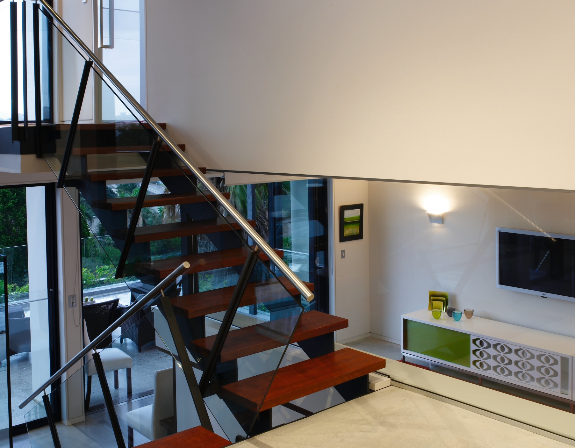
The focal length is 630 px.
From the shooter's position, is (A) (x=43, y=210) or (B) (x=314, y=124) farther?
(A) (x=43, y=210)

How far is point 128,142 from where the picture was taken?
4.18 meters

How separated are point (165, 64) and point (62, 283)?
257cm

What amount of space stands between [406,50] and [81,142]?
88.1 inches

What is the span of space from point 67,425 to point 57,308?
3.34 m

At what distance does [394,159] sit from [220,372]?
1.71 metres

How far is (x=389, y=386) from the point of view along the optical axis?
4167 millimetres

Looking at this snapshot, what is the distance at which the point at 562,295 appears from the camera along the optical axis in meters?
3.35

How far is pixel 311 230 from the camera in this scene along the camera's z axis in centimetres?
491

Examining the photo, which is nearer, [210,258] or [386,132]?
[210,258]

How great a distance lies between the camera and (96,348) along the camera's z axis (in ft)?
11.9

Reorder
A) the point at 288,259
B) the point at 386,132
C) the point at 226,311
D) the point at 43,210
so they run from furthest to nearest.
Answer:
the point at 43,210 → the point at 288,259 → the point at 386,132 → the point at 226,311

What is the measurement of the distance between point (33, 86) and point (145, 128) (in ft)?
3.15

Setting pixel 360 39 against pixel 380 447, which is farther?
pixel 360 39

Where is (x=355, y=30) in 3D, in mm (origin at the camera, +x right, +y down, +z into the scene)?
(443, -1254, 4136)

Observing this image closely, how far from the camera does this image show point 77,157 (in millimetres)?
4270

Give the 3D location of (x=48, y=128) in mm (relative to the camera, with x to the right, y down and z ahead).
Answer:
(-1702, -680, 4433)

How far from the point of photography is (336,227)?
15.2 ft

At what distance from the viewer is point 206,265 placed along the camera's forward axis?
11.0 ft

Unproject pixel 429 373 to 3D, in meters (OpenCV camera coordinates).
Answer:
(0.92, 0.97, 4.03)

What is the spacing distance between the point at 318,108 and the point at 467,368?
201 centimetres

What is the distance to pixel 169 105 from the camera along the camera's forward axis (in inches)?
228

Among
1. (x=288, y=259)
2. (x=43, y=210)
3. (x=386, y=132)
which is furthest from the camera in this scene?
(x=43, y=210)
